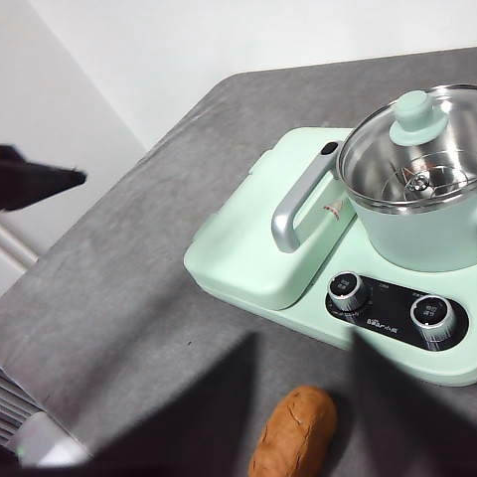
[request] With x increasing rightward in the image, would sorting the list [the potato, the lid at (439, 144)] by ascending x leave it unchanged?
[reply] yes
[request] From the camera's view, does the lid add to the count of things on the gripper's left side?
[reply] no
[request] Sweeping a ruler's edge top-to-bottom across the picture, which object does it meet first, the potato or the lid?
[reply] the lid
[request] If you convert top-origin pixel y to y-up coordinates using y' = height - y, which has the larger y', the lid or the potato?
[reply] the lid
